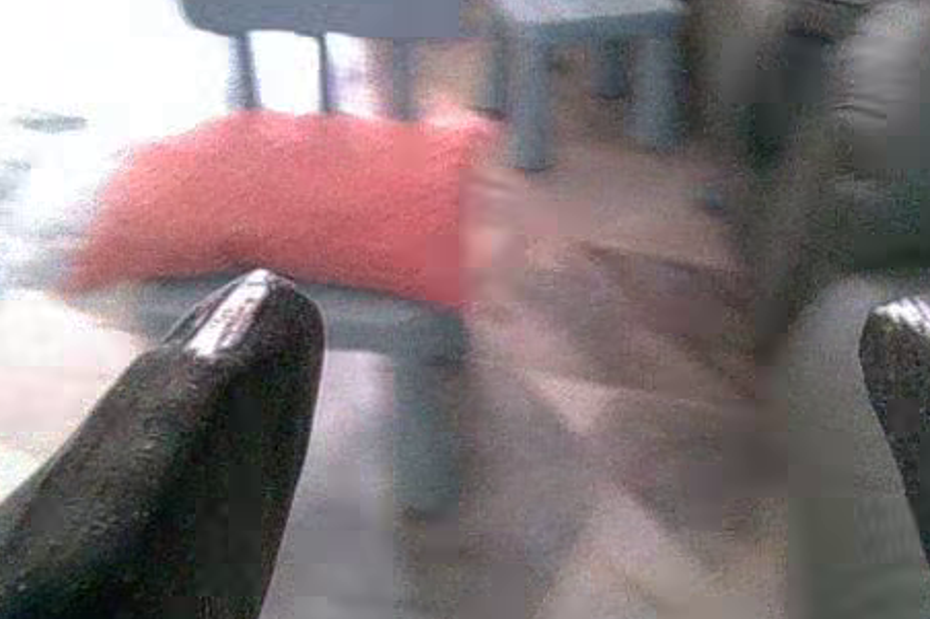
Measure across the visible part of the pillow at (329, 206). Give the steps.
Physical size ≈ 39.2 cm
Edges: (101, 197), (460, 212)
Size in pixels = sqrt((460 - 101)^2 + (212 - 197)^2) = 359 px
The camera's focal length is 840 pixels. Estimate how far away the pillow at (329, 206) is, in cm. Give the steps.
Depth = focal length * physical size / size in pixels = 840 * 39.2 / 359 = 91.7 cm
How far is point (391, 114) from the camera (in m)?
0.998
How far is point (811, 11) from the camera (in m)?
0.894
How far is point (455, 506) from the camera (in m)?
1.000
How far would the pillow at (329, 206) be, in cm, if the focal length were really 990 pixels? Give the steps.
Depth = focal length * physical size / size in pixels = 990 * 39.2 / 359 = 108.1 cm
